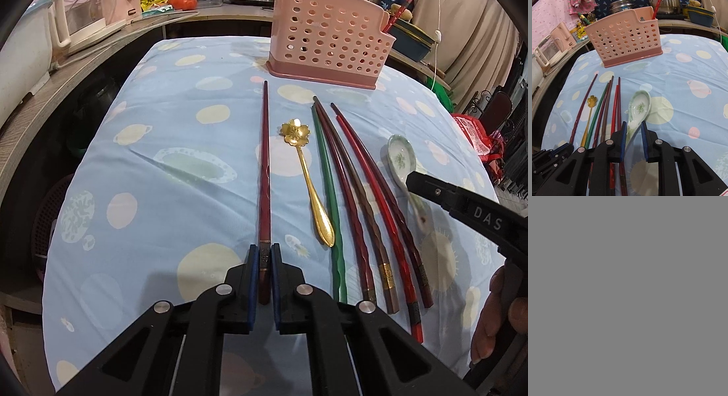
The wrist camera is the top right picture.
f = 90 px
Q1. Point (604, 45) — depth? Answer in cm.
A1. 22.0 cm.

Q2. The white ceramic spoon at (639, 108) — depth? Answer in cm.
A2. 15.3 cm.

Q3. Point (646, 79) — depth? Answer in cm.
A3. 19.5 cm.

